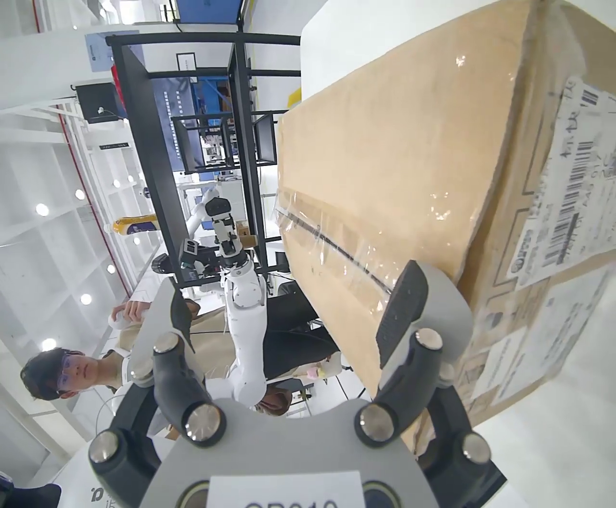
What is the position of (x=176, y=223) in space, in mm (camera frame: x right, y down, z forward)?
(-493, -122, 901)

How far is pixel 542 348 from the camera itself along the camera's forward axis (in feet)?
0.496

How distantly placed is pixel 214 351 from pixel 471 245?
3.183 ft

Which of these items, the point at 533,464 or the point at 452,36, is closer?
the point at 452,36

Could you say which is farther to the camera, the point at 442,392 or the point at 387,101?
the point at 387,101

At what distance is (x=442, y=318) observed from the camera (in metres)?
0.073

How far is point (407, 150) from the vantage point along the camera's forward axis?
0.100 metres

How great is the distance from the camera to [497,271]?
0.317ft

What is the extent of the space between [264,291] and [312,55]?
1.963 ft

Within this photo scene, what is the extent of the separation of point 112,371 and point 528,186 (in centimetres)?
125.0

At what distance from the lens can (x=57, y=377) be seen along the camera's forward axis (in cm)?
79.4

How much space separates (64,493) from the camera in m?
0.317

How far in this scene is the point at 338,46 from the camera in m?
0.413

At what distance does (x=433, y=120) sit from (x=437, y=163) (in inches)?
0.64

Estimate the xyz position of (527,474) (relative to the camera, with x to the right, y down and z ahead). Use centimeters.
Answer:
(24.0, 23.1, 22.1)

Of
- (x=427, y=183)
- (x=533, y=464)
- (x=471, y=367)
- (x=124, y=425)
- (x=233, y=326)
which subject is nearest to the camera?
(x=124, y=425)

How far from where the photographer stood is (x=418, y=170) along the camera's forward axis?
97 millimetres

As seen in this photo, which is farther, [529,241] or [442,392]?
[529,241]

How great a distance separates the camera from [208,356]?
88.2cm

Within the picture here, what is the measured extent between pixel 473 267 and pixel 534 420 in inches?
9.97

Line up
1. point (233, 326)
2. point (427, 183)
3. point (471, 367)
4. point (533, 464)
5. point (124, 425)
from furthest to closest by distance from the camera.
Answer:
point (233, 326) > point (533, 464) > point (471, 367) > point (427, 183) > point (124, 425)

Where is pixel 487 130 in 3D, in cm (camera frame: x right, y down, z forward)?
(6.3, -4.3, 7.5)

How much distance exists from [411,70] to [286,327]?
899 mm
